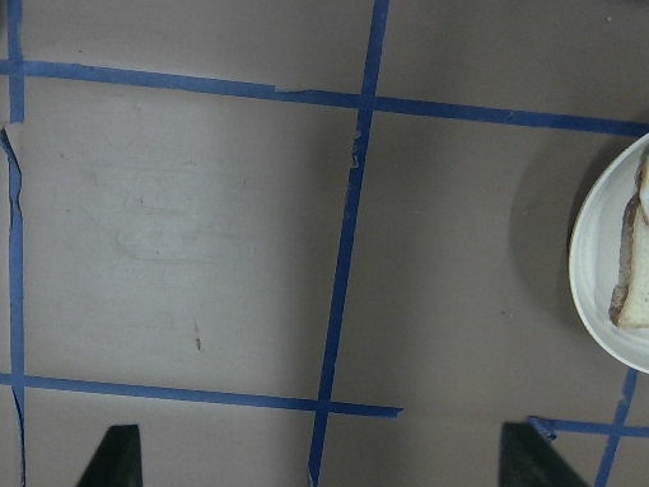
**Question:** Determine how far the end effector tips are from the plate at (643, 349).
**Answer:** 15.2 inches.

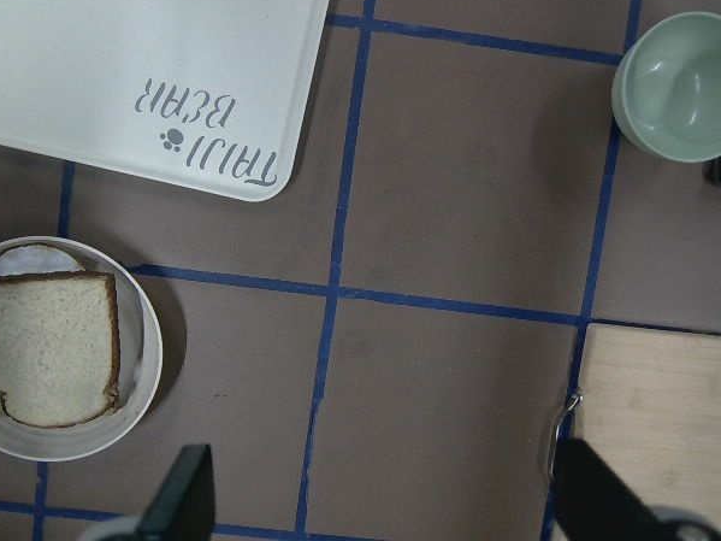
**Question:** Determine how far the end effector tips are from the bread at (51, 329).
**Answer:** 16.2 inches.

